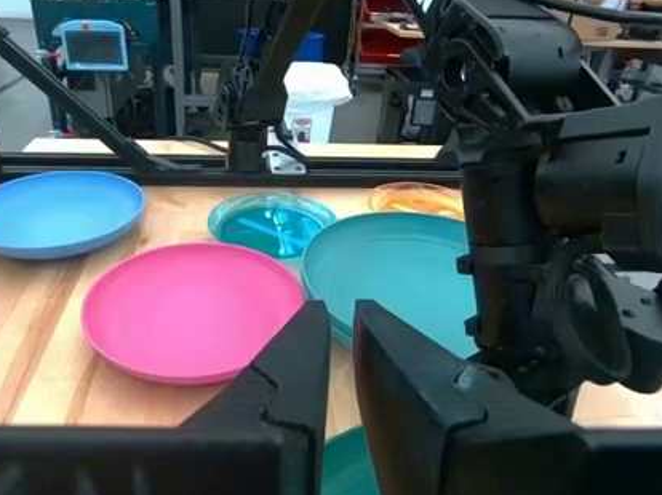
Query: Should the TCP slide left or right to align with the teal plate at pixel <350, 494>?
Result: Right
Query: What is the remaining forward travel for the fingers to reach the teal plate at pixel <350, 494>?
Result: 144 mm
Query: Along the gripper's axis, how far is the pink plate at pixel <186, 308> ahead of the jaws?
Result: 326 mm
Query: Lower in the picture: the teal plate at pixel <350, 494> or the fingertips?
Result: The teal plate at pixel <350, 494>
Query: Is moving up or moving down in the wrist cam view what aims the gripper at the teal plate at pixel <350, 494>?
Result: Down
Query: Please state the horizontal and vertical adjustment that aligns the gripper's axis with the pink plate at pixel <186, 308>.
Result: 104 mm to the left, then 178 mm down
